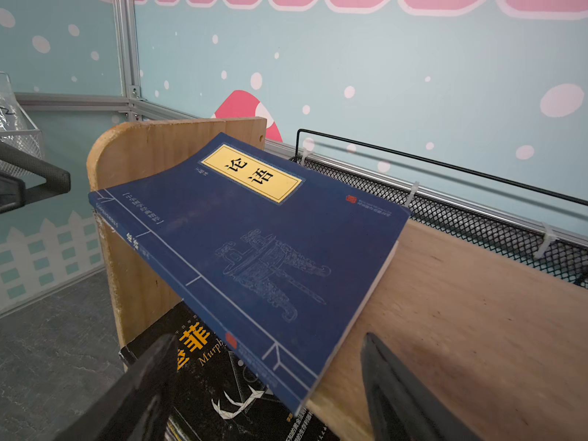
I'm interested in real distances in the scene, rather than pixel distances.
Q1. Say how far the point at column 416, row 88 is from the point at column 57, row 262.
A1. Just about 90.3 cm.

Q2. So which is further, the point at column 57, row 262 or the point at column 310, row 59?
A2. The point at column 57, row 262 is farther.

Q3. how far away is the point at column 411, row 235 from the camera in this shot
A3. Roughly 22.7 cm.

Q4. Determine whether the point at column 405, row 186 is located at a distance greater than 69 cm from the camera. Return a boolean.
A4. false

